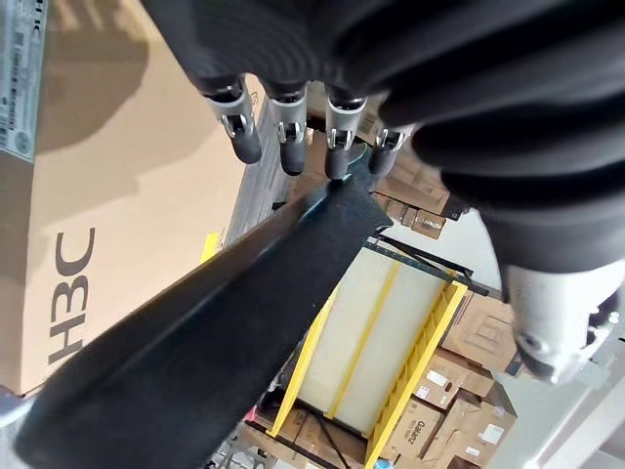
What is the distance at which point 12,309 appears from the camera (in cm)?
27.0

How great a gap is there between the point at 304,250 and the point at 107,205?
270 mm

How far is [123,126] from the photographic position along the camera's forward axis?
28.5 centimetres

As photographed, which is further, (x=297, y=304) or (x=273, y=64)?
(x=297, y=304)

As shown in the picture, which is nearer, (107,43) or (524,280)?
(524,280)

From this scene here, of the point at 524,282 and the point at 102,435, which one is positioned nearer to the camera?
the point at 102,435

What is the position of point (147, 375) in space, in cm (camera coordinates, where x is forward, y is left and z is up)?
(8.3, 4.7, -3.4)

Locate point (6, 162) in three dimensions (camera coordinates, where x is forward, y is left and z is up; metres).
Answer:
(0.238, 0.247, 0.069)

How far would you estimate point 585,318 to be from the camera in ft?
0.355

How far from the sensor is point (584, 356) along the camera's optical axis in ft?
0.434

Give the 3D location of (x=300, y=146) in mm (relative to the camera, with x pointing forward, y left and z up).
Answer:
(145, 9, 50)

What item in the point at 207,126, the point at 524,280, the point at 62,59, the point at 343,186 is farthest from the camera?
the point at 207,126

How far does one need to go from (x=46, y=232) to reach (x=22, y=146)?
6.9 cm

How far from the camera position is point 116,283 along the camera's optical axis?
0.347m

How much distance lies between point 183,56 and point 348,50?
46 millimetres

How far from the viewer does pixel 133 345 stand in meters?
0.086

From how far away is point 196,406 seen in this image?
8.6 centimetres

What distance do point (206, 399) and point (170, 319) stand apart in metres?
0.025

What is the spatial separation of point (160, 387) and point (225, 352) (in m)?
0.019

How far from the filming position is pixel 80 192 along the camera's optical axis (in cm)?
27.1

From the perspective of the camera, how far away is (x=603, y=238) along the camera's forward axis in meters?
0.077

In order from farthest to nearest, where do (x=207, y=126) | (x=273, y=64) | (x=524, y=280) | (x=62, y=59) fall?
1. (x=207, y=126)
2. (x=62, y=59)
3. (x=524, y=280)
4. (x=273, y=64)

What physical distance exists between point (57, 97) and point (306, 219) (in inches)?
9.39
